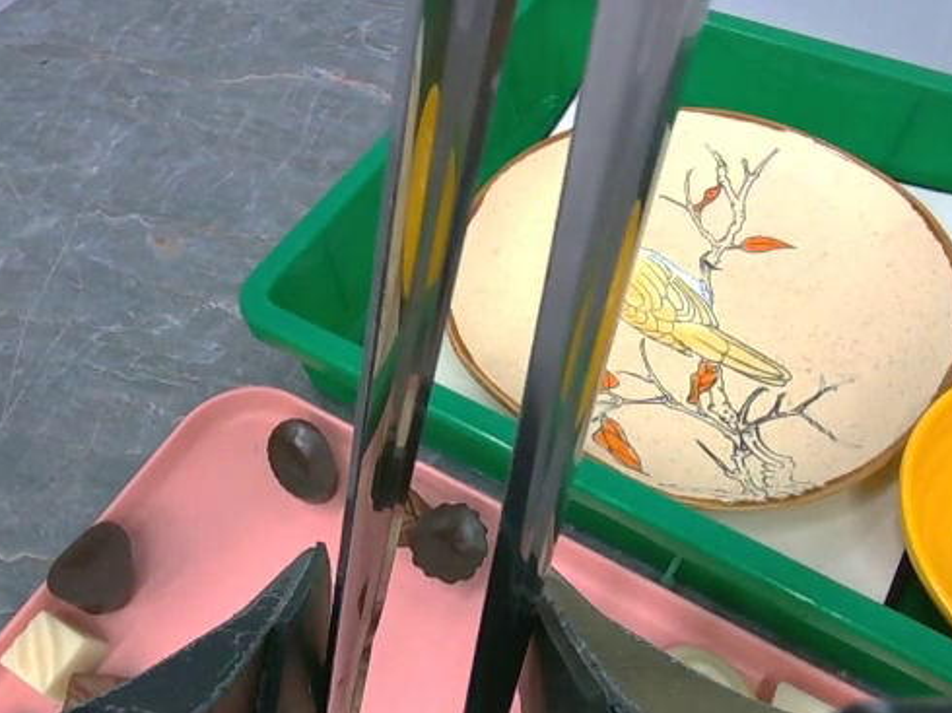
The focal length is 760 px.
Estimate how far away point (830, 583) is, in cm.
21.5
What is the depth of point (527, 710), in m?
0.123
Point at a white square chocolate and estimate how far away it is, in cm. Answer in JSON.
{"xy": [53, 649], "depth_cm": 27.2}
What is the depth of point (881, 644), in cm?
20.8
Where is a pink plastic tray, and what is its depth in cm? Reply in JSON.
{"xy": [212, 523], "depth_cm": 30.7}
